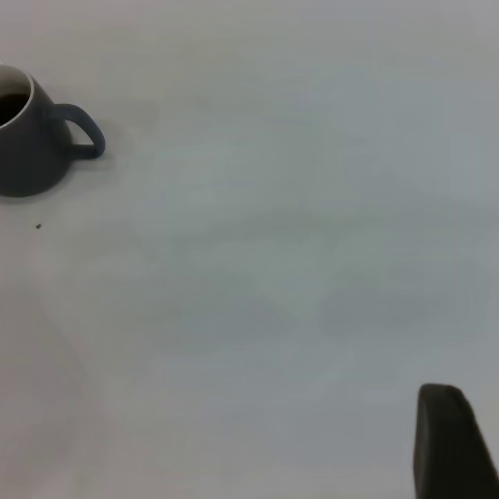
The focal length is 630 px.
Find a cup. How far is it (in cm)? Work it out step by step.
Pixel: (11, 146)
Opposite edges: (35, 80), (35, 194)
Span in the image = 194 - 80 = 114 px
Physical span ~ 10.3 cm
Depth = focal length * physical span / span in the image = 630 * 10.3 / 114 = 56.9 cm
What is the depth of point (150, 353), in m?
0.498
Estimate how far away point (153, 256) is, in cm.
54.3
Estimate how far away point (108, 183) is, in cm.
58.3
